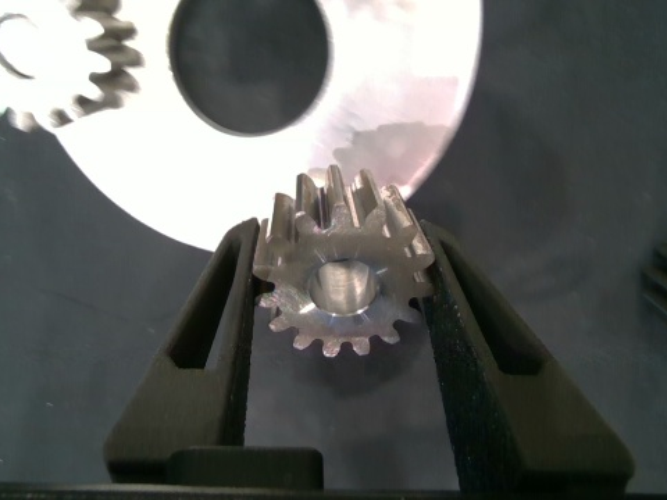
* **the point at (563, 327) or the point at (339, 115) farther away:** the point at (563, 327)
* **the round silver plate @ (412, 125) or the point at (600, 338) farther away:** the point at (600, 338)
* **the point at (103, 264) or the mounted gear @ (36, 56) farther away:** the point at (103, 264)
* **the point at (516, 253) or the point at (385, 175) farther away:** the point at (516, 253)
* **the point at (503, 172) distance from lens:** 6.5 inches
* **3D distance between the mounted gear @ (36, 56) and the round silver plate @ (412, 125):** 4.3 inches
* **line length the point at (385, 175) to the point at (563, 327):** 4.2 inches
